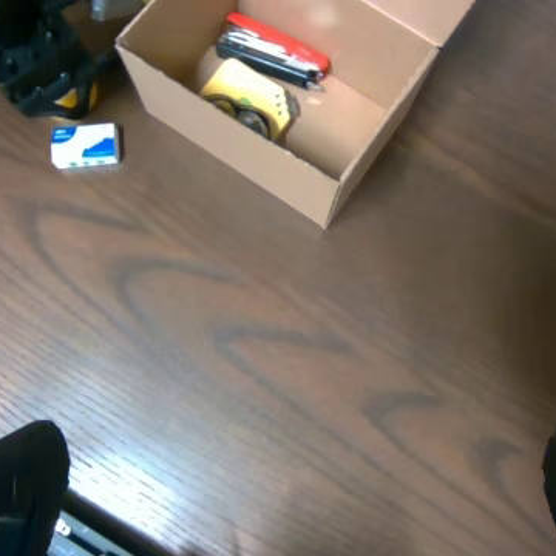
Input: Is the robot's tool lined up with the box at pixel column 380, row 37, allowing 4 cm of error?
(1) Yes (2) No
Output: 2
Input: what's the forward distance to the box at pixel column 380, row 37 from the fingertips along the tool axis
(1) 3.4 cm (2) 7.4 cm (3) 16.3 cm (4) 35.8 cm
Output: 4
